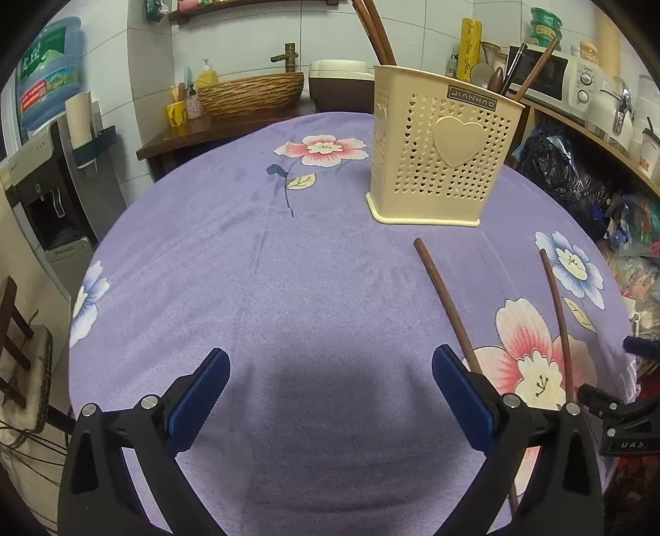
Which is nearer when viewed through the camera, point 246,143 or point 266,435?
point 266,435

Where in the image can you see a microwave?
[553, 78]

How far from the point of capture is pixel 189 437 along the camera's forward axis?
6.4 cm

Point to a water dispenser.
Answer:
[45, 173]

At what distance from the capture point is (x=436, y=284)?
19.1 centimetres

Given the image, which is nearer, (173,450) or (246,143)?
(173,450)

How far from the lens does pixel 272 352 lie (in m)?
0.152

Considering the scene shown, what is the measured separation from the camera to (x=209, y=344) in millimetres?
152

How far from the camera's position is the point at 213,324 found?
162 millimetres

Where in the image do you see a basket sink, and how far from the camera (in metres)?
(252, 95), 0.585 metres

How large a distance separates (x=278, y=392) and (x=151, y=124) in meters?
1.019

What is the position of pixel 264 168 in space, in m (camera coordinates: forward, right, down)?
(0.329, -0.094, -0.154)

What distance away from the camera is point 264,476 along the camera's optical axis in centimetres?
10.0

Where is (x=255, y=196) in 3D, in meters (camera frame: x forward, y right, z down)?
(0.275, -0.087, -0.093)

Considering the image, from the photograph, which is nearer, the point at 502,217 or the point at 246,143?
the point at 502,217

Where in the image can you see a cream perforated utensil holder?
(437,149)

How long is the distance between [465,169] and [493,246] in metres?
0.089

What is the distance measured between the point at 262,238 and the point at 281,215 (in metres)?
0.039

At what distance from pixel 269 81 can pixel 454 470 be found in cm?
87.3

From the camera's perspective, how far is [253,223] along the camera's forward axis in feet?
0.789

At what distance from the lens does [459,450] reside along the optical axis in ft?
0.353
